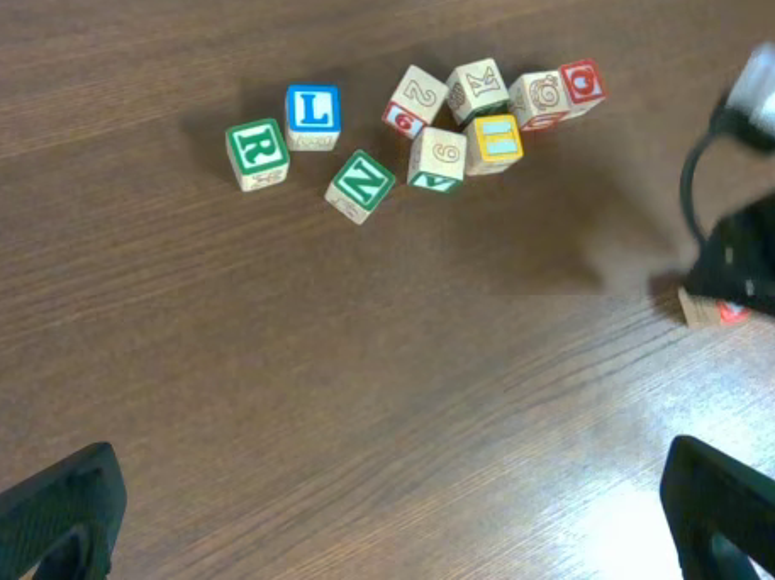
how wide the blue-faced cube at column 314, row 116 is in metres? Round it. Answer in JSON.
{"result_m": 0.03}
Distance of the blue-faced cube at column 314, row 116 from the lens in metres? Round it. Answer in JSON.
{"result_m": 0.33}
